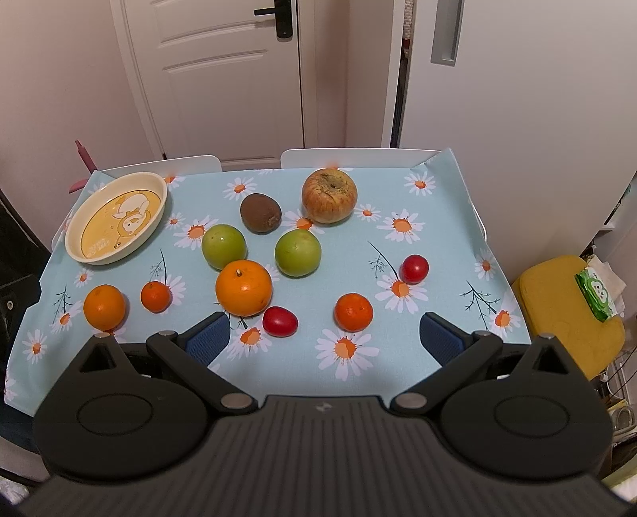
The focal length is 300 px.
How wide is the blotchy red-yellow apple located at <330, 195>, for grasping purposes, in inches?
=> 2.8 inches.
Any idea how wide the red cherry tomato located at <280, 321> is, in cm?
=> 3.6 centimetres.
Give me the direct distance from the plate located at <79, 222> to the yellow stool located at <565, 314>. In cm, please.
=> 119.0 centimetres.
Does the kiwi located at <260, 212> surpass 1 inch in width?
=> Yes.
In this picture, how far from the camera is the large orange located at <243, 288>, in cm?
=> 28.5 centimetres.
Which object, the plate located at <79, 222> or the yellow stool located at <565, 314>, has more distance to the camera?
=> The yellow stool.
